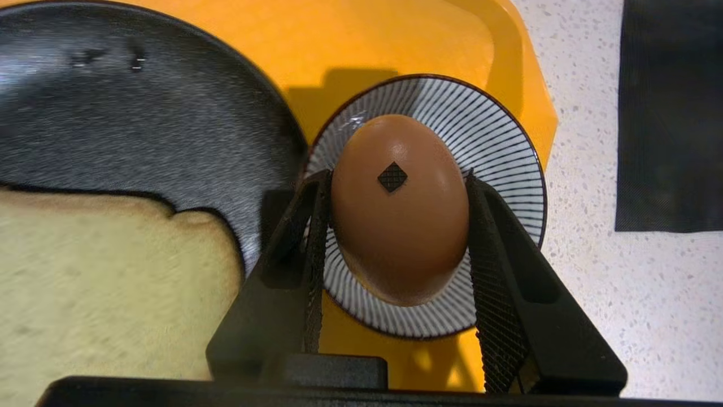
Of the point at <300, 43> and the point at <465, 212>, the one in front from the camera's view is the point at <465, 212>.
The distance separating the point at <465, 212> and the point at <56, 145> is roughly 17.1 cm.
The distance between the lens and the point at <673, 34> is 23.9 cm.
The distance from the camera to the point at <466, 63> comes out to 21.1 cm.
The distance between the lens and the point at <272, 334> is 7.1 cm.
